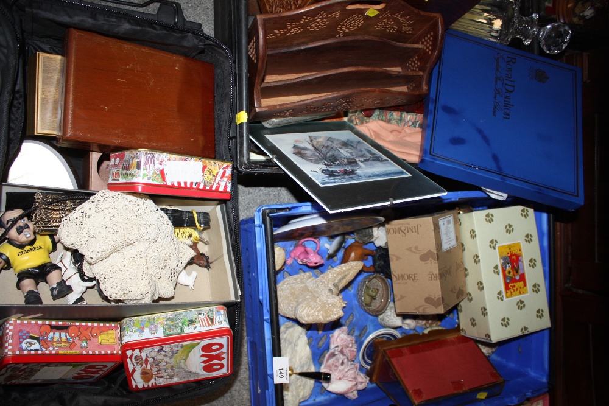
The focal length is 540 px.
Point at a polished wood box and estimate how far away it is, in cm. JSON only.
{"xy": [135, 98], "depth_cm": 69.9}
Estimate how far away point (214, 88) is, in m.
0.792
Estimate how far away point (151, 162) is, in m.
0.675
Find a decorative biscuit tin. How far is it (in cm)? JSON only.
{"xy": [170, 175], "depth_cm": 68.8}
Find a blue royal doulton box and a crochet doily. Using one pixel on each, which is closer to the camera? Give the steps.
Blue royal doulton box: at (505, 121), depth ≈ 82.2 cm
Crochet doily: at (126, 246), depth ≈ 68.1 cm
Comparison: 68.1 < 82.2
Answer: crochet doily
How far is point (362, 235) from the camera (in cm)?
90.0
